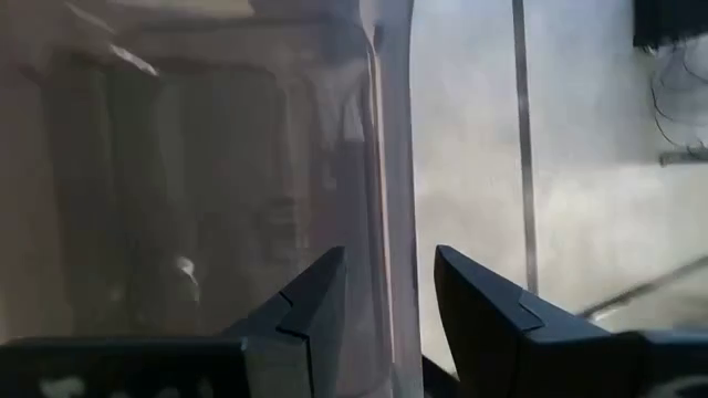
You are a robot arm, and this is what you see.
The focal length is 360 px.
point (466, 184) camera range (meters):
1.50
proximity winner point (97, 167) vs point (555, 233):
point (97, 167)
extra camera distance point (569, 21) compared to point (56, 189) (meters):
1.63
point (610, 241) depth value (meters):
2.11
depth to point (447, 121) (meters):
1.43
